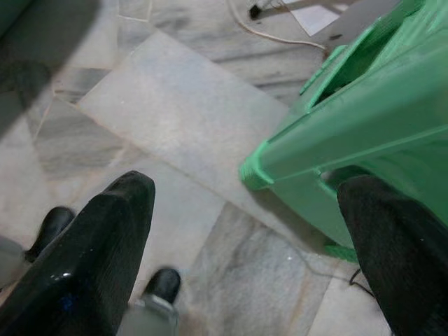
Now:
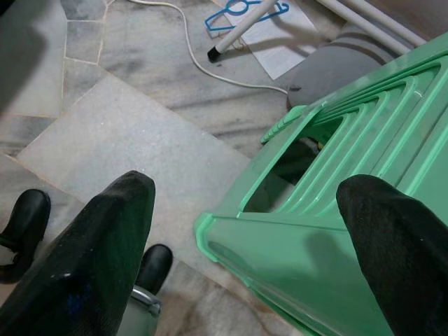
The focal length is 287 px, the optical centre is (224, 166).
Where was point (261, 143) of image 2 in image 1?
[300, 94]
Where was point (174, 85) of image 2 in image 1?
[218, 41]
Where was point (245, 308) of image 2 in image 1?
[289, 247]
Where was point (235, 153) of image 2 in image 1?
[276, 103]
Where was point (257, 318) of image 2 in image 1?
[301, 257]
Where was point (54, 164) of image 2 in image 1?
[110, 110]
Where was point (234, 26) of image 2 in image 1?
out of view
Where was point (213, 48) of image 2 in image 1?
[254, 5]
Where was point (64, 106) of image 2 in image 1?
[118, 58]
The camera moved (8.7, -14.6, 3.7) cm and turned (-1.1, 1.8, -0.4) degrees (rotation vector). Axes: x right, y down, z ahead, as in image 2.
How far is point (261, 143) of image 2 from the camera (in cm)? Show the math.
In image 1: (300, 94)
Lens distortion: small
Without the rotation = (300, 94) rotated by (1.1, -1.8, 0.4) degrees = (291, 89)
Shift in y = 89 - 143 = -54 px
Pixels from centre = 89 - 166 = -77 px
Depth = (focal length * move down - pixels from centre * move ahead) / shift = (287 * (-14.6) - (-77) * 3.7) / (-54) = (-4190.2 - (-284.9)) / (-54) = -3905.3 / (-54) = 72.3 cm
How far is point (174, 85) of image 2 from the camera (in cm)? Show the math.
In image 1: (218, 41)
Lens distortion: small
Without the rotation = (218, 41) rotated by (1.1, -1.8, 0.4) degrees = (210, 34)
Shift in y = 34 - 85 = -51 px
Pixels from centre = 34 - 166 = -132 px
Depth = (focal length * move down - pixels from centre * move ahead) / shift = (287 * (-14.6) - (-132) * 3.7) / (-51) = (-4190.2 - (-488.4)) / (-51) = -3701.8 / (-51) = 72.6 cm
